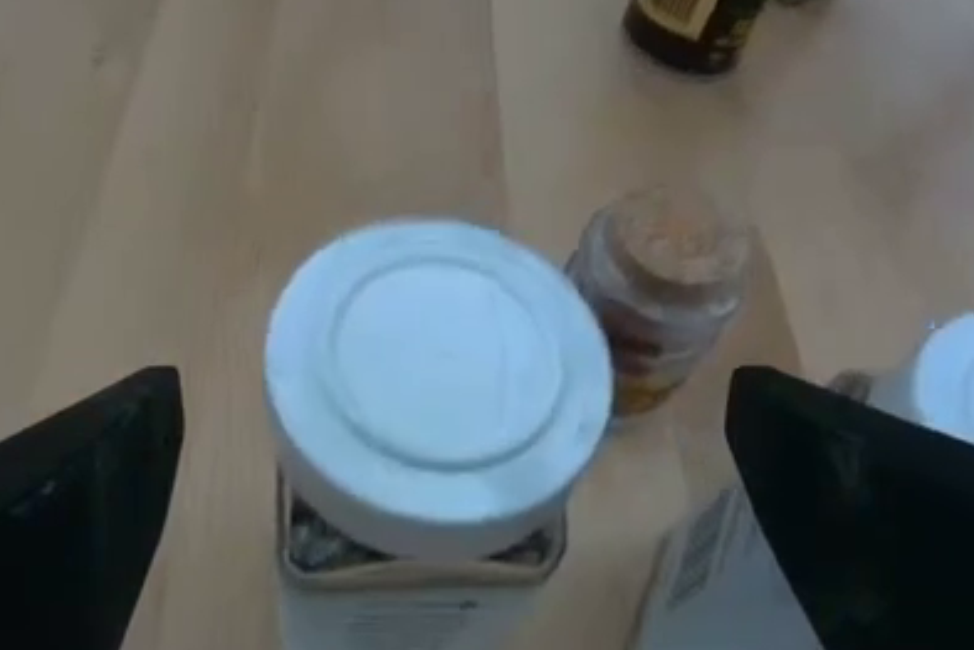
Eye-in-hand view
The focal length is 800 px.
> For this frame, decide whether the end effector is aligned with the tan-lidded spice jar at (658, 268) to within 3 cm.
no
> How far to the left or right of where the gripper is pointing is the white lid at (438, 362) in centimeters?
left: 0.4 cm
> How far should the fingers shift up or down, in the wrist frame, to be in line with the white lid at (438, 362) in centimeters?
up: 1.1 cm
